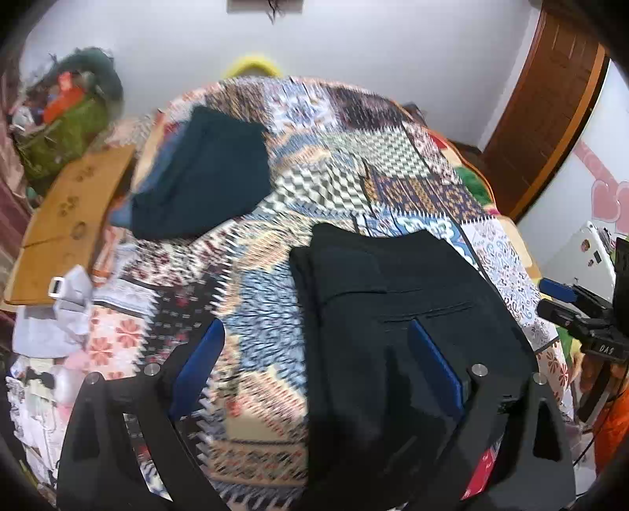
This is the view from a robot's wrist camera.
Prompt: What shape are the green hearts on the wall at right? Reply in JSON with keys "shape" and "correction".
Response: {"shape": "heart", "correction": "The hearts are pink, not green."}

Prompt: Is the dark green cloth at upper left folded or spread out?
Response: Folded up

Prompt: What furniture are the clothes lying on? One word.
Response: Bed

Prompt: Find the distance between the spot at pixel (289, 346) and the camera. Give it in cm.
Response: 17.8

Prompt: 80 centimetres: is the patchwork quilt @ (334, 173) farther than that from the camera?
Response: no

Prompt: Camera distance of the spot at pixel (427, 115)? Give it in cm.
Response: 158.6

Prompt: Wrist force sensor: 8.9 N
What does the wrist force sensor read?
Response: The wrist force sensor reads 8.9 N.

